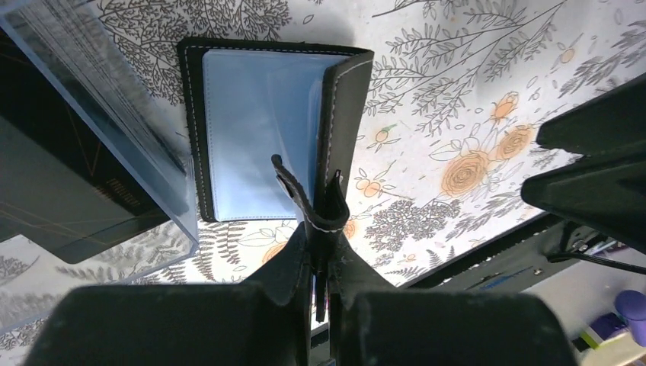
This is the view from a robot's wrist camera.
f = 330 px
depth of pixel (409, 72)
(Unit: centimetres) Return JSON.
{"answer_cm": 18.1}
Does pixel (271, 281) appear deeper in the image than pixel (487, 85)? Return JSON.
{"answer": false}
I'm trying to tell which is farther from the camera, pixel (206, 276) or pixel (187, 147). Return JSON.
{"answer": "pixel (206, 276)"}
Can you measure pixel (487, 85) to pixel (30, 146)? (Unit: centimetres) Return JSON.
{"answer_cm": 22.5}
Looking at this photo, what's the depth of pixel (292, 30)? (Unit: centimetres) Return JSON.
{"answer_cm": 14.8}
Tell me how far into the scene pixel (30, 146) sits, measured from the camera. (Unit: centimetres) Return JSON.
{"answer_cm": 10.3}
